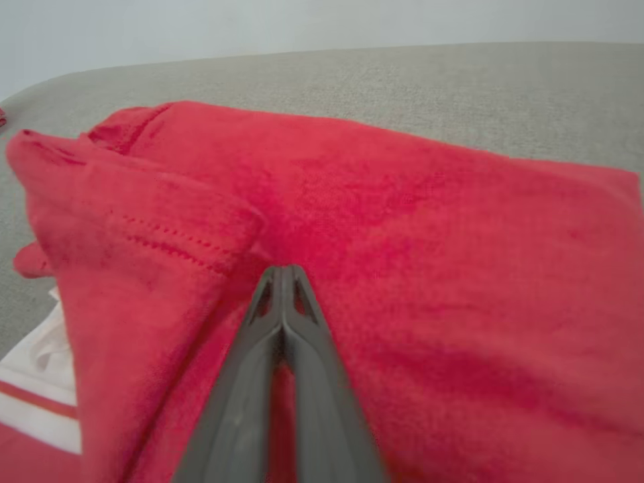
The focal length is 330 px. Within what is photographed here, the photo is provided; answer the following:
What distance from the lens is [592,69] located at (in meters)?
0.185

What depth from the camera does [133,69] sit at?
34.6 cm

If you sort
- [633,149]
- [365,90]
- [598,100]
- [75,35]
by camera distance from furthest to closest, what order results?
[75,35] → [365,90] → [598,100] → [633,149]

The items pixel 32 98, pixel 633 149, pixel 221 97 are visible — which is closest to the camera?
pixel 633 149

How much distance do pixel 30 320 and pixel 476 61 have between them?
0.279 meters

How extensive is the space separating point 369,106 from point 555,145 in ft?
0.311

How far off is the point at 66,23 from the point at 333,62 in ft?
2.156

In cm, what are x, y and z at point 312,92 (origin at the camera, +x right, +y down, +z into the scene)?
(-0.7, -9.8, 22.5)

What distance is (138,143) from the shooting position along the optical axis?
0.524 feet

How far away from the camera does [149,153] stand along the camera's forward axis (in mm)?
156

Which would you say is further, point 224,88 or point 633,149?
point 224,88

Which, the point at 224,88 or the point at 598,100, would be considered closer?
the point at 598,100

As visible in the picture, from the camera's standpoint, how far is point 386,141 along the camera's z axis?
15.0cm

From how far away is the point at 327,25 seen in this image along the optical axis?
47.6 centimetres

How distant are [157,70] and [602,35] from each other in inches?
18.69

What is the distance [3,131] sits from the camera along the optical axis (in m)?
0.305

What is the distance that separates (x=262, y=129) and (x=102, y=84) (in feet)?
0.939

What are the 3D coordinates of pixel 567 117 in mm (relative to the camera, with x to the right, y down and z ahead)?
(111, -56, 159)

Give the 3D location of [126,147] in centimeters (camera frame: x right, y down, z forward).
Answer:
(-9.6, -4.6, 15.7)

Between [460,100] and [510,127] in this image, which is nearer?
[510,127]

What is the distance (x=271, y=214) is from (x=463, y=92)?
13.0cm

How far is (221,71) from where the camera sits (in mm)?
284

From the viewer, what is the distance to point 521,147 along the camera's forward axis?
149 millimetres
